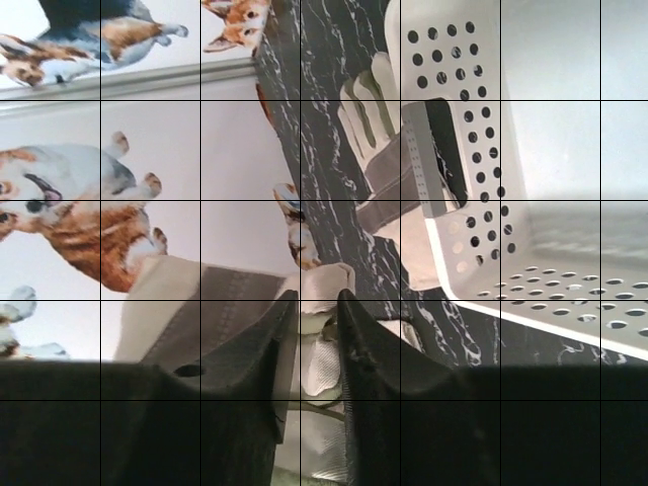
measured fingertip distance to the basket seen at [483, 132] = 0.206 m
